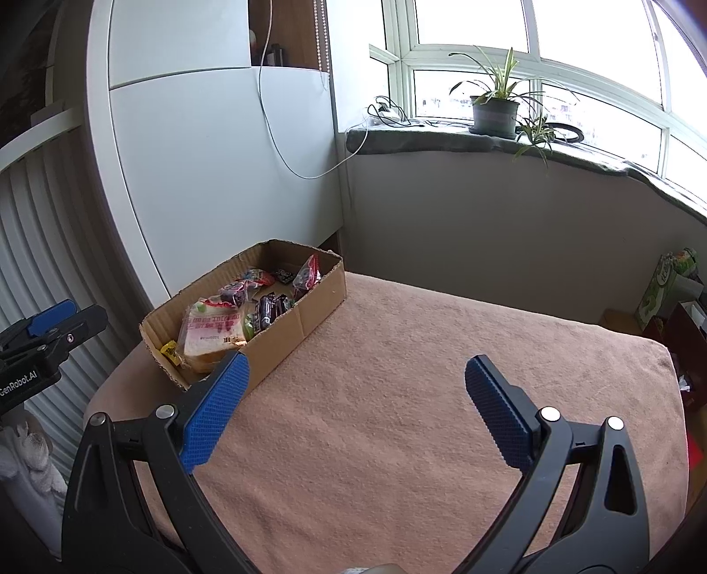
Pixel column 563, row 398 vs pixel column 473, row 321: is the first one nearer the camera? Yes.
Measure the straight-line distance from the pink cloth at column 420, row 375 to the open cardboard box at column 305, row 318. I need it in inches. 5.8
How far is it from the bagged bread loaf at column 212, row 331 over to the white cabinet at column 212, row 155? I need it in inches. 13.0
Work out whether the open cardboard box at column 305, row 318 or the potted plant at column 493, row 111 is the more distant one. potted plant
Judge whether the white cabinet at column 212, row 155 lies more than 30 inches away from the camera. No.
